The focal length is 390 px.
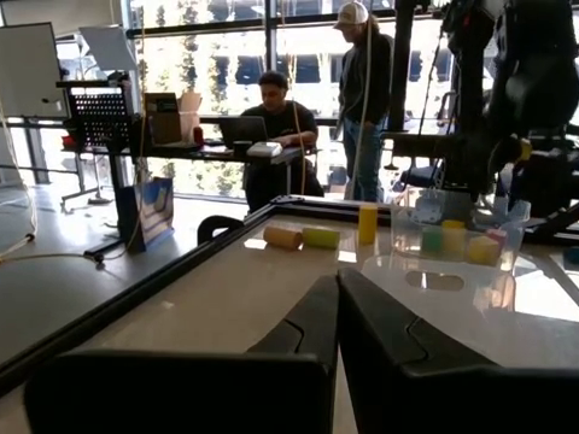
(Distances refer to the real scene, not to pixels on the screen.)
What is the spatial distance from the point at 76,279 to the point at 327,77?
2412 mm

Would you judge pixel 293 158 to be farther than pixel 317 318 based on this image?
Yes

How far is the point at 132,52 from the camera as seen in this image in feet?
10.721

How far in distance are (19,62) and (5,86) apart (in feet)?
0.917

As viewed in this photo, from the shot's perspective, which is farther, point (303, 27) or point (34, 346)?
point (303, 27)

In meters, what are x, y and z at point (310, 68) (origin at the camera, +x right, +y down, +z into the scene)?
(0.175, -1.240, 3.262)

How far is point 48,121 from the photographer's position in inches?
148.42

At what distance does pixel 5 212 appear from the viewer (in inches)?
146.75

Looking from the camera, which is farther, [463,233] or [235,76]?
[235,76]

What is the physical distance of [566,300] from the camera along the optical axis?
483 millimetres

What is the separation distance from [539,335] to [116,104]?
2505 mm

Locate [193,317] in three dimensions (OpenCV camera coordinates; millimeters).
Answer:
(-110, 116, 446)

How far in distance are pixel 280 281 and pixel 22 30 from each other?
416.8 cm

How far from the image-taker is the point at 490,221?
64.6cm

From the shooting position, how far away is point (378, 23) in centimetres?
266.7

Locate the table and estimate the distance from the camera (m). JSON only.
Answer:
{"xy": [262, 287], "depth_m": 0.517}

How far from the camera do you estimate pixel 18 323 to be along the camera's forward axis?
6.534 feet

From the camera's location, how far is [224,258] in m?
0.608
